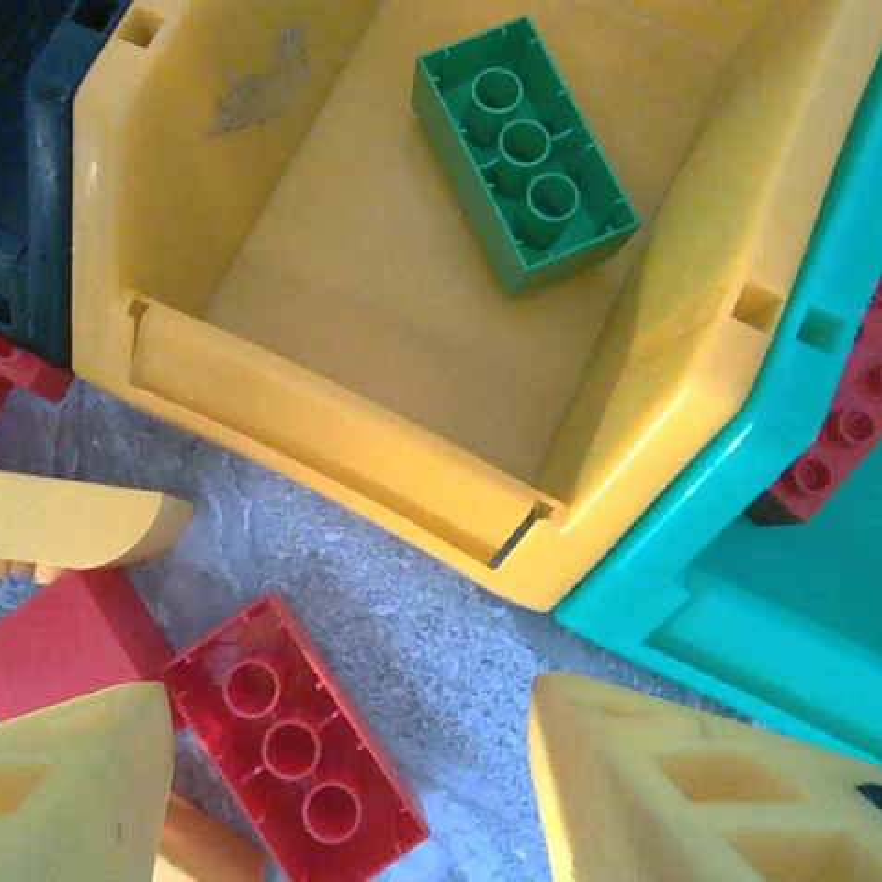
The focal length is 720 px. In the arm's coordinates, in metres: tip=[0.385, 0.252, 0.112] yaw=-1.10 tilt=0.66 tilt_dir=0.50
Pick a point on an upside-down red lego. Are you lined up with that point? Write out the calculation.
Upside-down red lego: pixel (294, 754)
Going straight down, the gripper lands at: (358, 657)
Offset right in the image ≈ -0.014 m
Offset up in the image ≈ -0.020 m
Image right, in the arm's axes = (cos(yaw), sin(yaw)) = (cos(-1.10), sin(-1.10)) = (0.454, -0.891)
Image up, in the arm's axes = (-sin(yaw), cos(yaw)) = (0.891, 0.454)
Move = offset right × image right + offset up × image up = -0.014 × (0.454, -0.891) + (-0.020) × (0.891, 0.454) = (-0.024, 0.003) m
Goal = tip + move = (0.385, 0.252) + (-0.024, 0.003) = (0.361, 0.255) m
Length of the move = √((-0.024)² + 0.003²) = 0.024 m
Lined up (within 0.02 m)? 0.024 ≥ 0.02, so no
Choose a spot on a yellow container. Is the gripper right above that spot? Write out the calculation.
Yellow container: pixel (304, 405)
Going straight down, the gripper lands at: (358, 657)
Offset right in the image ≈ -0.009 m
Offset up in the image ≈ 0.054 m
Image right, in the arm's axes = (cos(yaw), sin(yaw)) = (cos(-1.10), sin(-1.10)) = (0.454, -0.891)
Image up, in the arm's axes = (-sin(yaw), cos(yaw)) = (0.891, 0.454)
Move = offset right × image right + offset up × image up = -0.009 × (0.454, -0.891) + 0.054 × (0.891, 0.454) = (0.044, 0.033) m
Goal = tip + move = (0.385, 0.252) + (0.044, 0.033) = (0.429, 0.285) m
Length of the move = √(0.044² + 0.033²) = 0.055 m
Lined up (within 0.02 m)? 0.055 ≥ 0.02, so no
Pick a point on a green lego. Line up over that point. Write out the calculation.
Green lego: pixel (524, 147)
Going straight down, the gripper lands at: (358, 657)
Offset right in the image ≈ 0.046 m
Offset up in the image ≈ 0.128 m
Image right, in the arm's axes = (cos(yaw), sin(yaw)) = (cos(-1.10), sin(-1.10)) = (0.454, -0.891)
Image up, in the arm's axes = (-sin(yaw), cos(yaw)) = (0.891, 0.454)
Move = offset right × image right + offset up × image up = 0.046 × (0.454, -0.891) + 0.128 × (0.891, 0.454) = (0.135, 0.017) m
Goal = tip + move = (0.385, 0.252) + (0.135, 0.017) = (0.520, 0.269) m
Length of the move = √(0.135² + 0.017²) = 0.136 m
Lined up before the move (within 0.02 m)? 0.136 ≥ 0.02, so no
